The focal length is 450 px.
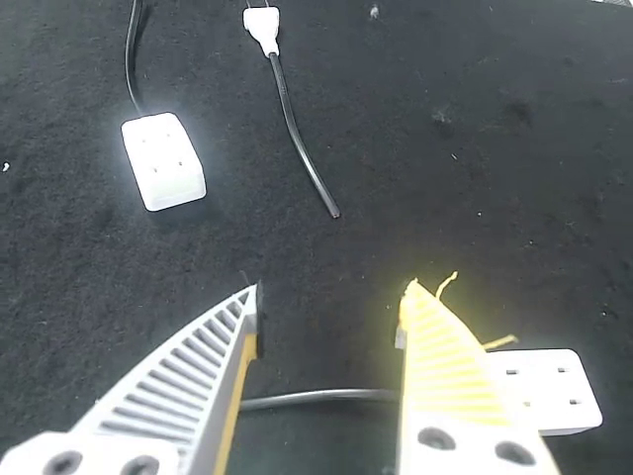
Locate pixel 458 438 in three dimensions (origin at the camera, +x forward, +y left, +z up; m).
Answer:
(0.076, -0.026, -0.035)

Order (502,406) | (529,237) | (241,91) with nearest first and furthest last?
1. (502,406)
2. (529,237)
3. (241,91)

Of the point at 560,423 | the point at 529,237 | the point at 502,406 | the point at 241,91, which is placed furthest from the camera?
the point at 241,91

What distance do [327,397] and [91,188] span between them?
152 mm

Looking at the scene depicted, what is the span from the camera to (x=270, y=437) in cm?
17.0

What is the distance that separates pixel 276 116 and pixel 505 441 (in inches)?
8.88

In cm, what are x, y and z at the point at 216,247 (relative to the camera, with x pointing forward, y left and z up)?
(21.4, 4.2, -0.8)

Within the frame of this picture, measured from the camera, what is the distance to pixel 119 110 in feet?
0.85

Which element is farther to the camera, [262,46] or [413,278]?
[262,46]

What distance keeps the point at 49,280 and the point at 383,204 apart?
6.39 inches

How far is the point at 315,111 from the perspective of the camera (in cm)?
27.6

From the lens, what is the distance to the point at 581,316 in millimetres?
213

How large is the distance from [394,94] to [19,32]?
0.803ft

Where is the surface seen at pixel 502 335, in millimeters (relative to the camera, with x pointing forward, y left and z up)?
(203, -89, -47)

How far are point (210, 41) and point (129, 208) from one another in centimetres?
14.6

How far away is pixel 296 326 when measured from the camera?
19.6cm

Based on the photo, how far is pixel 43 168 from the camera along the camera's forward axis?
0.23 m

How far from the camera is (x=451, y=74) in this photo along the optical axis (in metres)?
0.31

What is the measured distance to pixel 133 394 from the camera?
90 mm

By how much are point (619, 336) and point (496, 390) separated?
161 mm

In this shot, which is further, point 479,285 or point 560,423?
point 479,285

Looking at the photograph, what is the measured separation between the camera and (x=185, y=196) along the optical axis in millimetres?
220

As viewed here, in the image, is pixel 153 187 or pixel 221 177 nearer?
pixel 153 187
